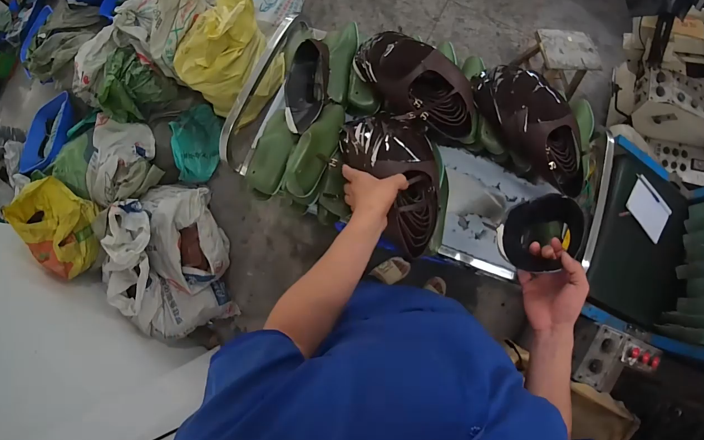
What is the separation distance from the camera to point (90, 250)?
139.5 centimetres

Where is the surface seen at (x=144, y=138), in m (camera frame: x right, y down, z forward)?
(-1.143, -0.415, 1.589)

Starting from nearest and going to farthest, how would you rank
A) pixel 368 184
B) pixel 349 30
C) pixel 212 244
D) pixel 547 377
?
1. pixel 547 377
2. pixel 368 184
3. pixel 349 30
4. pixel 212 244

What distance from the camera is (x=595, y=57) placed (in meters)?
1.178

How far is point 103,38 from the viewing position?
1.338 meters

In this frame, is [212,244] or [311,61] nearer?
[311,61]

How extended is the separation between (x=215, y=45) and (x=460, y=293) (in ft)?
5.018

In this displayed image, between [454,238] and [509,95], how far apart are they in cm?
38.0

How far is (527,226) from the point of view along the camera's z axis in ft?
1.936

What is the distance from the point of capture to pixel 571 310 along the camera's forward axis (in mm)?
410

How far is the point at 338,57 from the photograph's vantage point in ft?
2.662

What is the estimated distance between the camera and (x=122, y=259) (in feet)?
3.854

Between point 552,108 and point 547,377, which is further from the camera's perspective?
point 552,108

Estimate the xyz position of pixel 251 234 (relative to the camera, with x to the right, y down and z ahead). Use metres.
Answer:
(-0.510, 0.077, 1.701)

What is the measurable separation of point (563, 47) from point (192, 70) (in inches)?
64.91

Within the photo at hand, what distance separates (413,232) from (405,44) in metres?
0.400

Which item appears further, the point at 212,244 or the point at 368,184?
the point at 212,244

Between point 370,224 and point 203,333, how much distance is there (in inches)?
55.19

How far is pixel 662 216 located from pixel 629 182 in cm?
20.0

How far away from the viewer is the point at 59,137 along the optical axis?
1.512 m

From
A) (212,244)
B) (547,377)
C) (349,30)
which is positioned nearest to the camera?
(547,377)

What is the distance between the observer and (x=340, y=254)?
0.522 meters

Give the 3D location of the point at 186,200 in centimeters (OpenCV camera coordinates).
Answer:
(-73.9, -7.6, 139.8)
